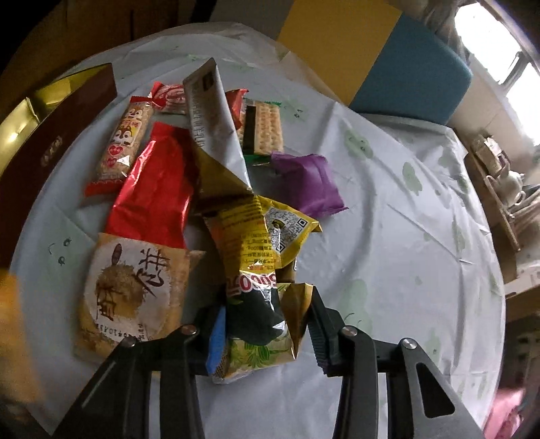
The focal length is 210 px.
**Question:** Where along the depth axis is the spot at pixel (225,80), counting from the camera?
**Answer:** 8.9 in

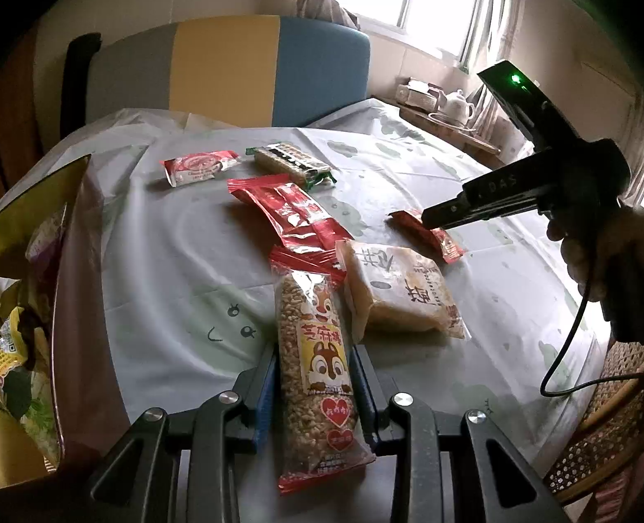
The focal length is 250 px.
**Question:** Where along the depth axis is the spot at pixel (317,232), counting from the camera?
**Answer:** 7.2 in

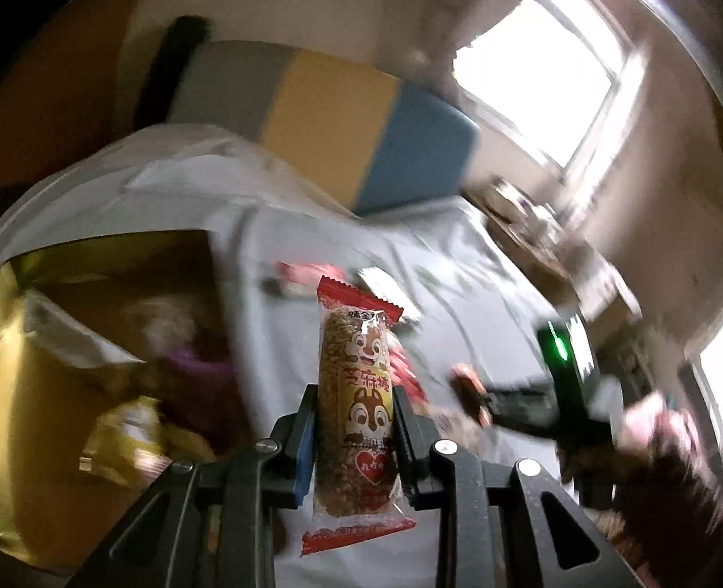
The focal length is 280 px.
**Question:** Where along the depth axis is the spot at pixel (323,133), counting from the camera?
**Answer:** 32.1 in

